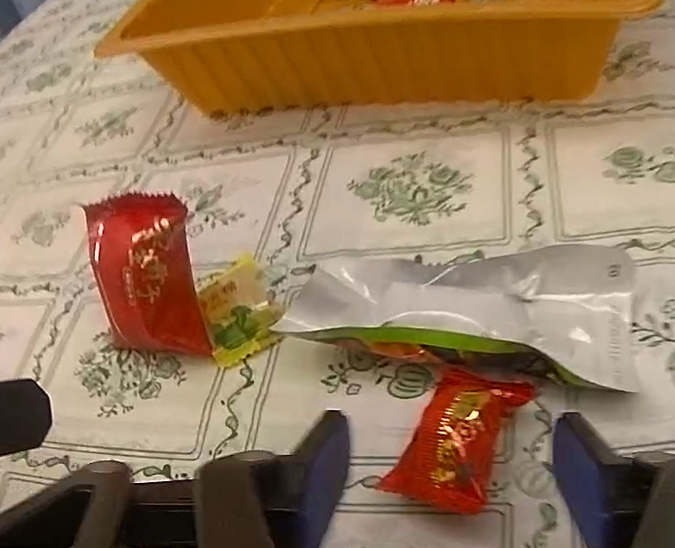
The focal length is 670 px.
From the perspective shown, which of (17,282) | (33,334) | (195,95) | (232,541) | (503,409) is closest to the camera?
(232,541)

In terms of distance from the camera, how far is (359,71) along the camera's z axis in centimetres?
30.5

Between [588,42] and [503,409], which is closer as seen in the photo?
[503,409]

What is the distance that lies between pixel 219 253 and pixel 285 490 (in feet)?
0.642

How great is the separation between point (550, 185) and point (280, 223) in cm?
11.1

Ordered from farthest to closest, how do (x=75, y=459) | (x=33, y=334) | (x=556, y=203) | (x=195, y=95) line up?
(x=195, y=95) > (x=33, y=334) > (x=556, y=203) > (x=75, y=459)

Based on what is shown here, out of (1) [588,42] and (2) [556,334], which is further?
(1) [588,42]

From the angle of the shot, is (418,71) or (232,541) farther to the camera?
(418,71)

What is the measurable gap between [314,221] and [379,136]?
0.058 metres

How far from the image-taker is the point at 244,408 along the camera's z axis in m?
0.221

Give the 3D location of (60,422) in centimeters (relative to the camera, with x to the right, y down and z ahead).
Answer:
(-10.7, 5.6, 23.9)

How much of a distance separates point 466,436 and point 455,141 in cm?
15.7

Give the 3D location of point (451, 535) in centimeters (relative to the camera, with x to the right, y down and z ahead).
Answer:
(2.9, 7.1, 17.0)

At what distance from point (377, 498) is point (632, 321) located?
0.098m

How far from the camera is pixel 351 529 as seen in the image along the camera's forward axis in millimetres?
180

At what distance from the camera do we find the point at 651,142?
25.5 centimetres

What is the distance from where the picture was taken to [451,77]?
11.63 inches

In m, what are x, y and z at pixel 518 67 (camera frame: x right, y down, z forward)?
(0.077, -0.091, 0.278)

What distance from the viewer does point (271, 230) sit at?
0.925 feet

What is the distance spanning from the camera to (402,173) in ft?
0.926

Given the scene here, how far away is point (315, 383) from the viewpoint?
22.0cm

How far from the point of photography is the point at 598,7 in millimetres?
227

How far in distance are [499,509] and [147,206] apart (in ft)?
0.479
